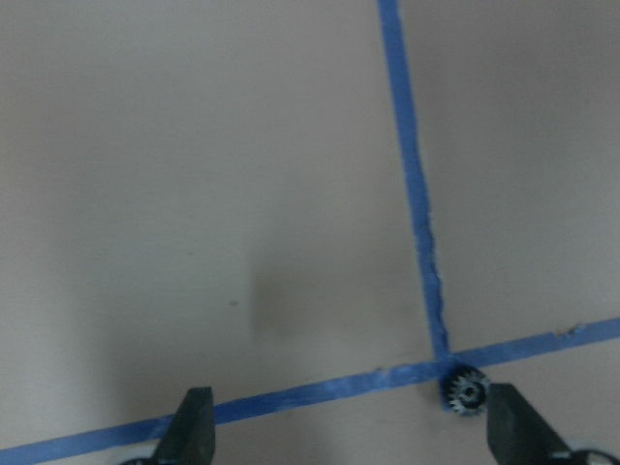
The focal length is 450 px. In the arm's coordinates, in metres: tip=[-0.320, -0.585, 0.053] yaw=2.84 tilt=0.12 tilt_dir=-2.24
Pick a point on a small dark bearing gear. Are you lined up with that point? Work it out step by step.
Small dark bearing gear: pixel (466, 387)
Where the gripper would land: (335, 355)
Offset right in the image ≈ 0.061 m
Offset up in the image ≈ -0.015 m
Image right, in the arm's axes = (cos(yaw), sin(yaw)) = (cos(2.84), sin(2.84)) = (-0.955, 0.297)
Image up, in the arm's axes = (-sin(yaw), cos(yaw)) = (-0.297, -0.955)
Move = offset right · image right + offset up · image up = 0.061 · (-0.955, 0.297) + (-0.015) · (-0.297, -0.955) = (-0.054, 0.032) m
Goal = tip + move = (-0.320, -0.585) + (-0.054, 0.032) = (-0.374, -0.553) m
Length of the move = √((-0.054)² + 0.032²) = 0.063 m
Lined up (within 0.02 m)? 0.063 ≥ 0.02, so no
